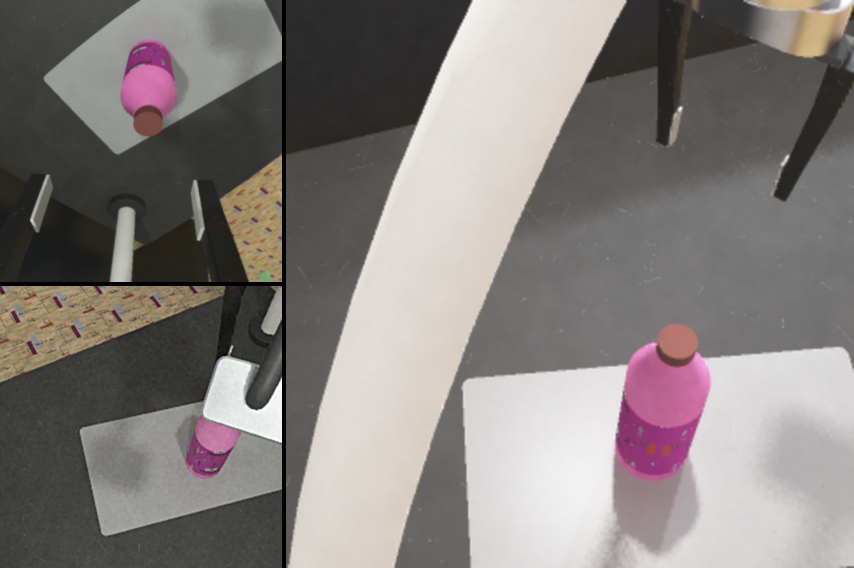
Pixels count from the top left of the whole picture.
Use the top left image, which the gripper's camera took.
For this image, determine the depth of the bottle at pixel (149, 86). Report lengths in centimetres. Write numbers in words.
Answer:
thirty centimetres
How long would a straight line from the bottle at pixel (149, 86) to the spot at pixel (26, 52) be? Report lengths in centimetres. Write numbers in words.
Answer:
twenty-six centimetres
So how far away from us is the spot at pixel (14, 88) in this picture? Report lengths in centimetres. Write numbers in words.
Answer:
forty-seven centimetres
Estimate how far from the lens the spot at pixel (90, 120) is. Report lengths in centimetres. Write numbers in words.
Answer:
fifty-one centimetres
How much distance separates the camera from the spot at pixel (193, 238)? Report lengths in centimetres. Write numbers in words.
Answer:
one hundred eighty-four centimetres
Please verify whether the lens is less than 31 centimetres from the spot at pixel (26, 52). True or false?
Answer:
false
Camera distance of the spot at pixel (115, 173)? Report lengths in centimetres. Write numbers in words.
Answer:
fifty-nine centimetres
